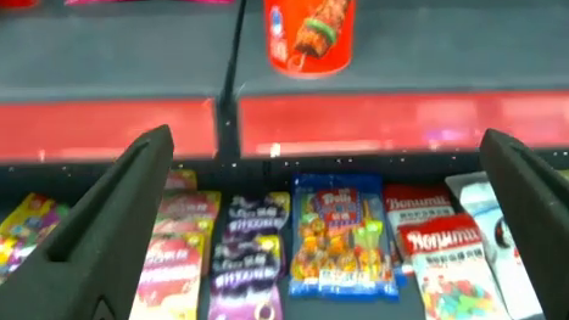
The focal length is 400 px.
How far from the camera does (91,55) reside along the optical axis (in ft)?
1.089

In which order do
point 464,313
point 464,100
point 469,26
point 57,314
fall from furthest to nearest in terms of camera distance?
1. point 464,313
2. point 469,26
3. point 464,100
4. point 57,314

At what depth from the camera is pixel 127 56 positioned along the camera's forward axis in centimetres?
32.8

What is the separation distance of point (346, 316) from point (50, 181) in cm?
61.0

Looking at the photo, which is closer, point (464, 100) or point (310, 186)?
point (464, 100)

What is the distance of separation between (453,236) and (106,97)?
0.542m

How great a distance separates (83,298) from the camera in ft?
0.246

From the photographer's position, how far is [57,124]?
0.287 metres

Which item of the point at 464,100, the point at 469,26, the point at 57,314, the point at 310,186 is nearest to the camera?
the point at 57,314

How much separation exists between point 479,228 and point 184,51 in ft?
1.758

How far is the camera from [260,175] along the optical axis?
2.433 ft

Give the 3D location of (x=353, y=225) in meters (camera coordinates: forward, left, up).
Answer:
(0.649, -0.117, -0.108)

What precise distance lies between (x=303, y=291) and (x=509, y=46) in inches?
16.35

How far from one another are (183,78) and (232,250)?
0.405 m

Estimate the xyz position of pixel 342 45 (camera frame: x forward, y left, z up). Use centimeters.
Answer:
(28.7, -4.4, 8.3)

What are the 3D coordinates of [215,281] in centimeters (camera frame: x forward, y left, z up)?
(60.7, 10.2, -18.4)

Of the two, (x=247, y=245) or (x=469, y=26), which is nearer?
(x=469, y=26)

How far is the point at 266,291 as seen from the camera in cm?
58.8

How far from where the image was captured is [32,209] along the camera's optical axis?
0.742 m

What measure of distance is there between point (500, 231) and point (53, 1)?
2.223 ft

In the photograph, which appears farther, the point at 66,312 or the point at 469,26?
the point at 469,26

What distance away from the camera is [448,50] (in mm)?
320

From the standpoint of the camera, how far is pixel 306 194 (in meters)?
0.695
